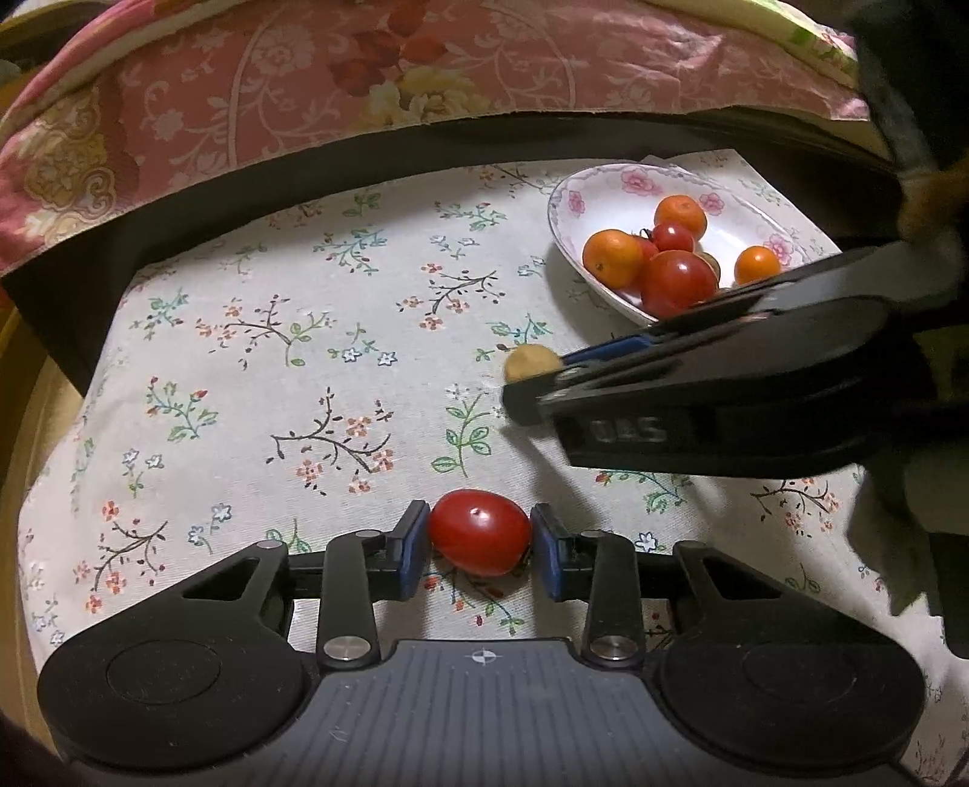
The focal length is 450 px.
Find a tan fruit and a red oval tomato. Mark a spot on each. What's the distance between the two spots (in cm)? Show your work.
Tan fruit: pixel (525, 362), depth ≈ 18.8 cm
Red oval tomato: pixel (479, 548), depth ≈ 13.6 cm
Gap in the image plane ≈ 6.6 cm
Depth gap = 18.8 - 13.6 = 5.2 cm
Total distance = √(gap in the image plane² + depth gap²) = √(6.6² + 5.2²) = 8.4 cm
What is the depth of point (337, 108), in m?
0.24
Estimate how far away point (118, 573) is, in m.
0.14
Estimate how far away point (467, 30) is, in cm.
23.0
